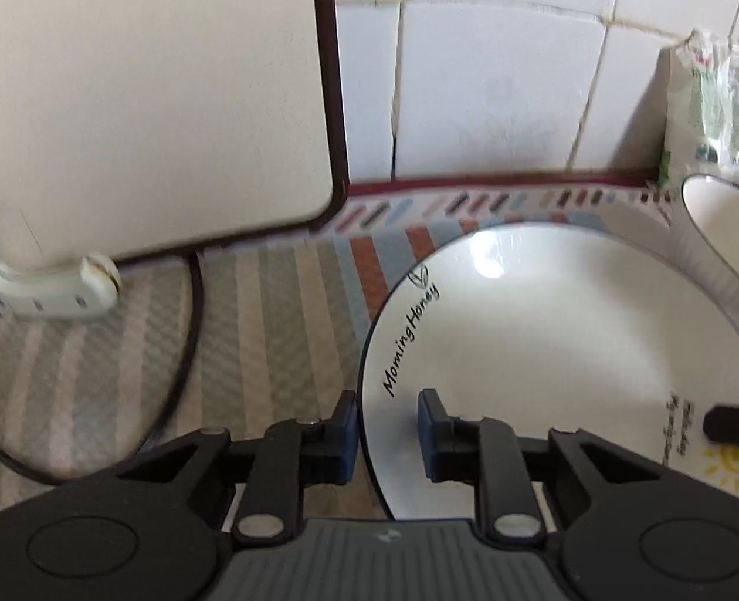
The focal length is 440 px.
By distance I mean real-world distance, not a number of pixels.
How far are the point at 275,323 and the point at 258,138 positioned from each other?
95 mm

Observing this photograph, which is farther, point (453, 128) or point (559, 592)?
point (453, 128)

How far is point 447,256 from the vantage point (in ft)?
0.656

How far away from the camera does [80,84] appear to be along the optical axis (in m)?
0.161

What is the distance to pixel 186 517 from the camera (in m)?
0.061

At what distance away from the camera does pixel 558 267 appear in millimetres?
210

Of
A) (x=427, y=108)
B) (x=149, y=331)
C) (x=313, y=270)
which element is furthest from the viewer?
(x=427, y=108)

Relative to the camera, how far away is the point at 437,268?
19.7cm

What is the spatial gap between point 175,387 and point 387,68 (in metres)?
0.214

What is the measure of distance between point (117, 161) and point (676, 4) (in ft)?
1.293

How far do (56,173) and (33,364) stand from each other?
0.108m

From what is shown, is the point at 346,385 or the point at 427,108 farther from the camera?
the point at 427,108

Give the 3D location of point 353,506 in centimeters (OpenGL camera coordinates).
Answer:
(-0.7, -8.4, -16.5)

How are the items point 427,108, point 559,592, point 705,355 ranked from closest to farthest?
point 559,592 < point 705,355 < point 427,108

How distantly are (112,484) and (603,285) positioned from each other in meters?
0.225

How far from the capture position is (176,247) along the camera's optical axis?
0.799 feet

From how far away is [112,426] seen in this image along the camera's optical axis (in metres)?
0.180

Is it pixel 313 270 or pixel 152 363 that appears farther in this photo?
pixel 313 270

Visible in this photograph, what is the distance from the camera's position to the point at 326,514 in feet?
0.534

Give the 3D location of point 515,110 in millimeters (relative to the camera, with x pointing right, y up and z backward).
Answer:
(102, 135, -277)

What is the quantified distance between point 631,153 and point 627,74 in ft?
0.273

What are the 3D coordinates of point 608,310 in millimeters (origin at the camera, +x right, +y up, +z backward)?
(123, -5, -202)

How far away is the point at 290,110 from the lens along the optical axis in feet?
0.663
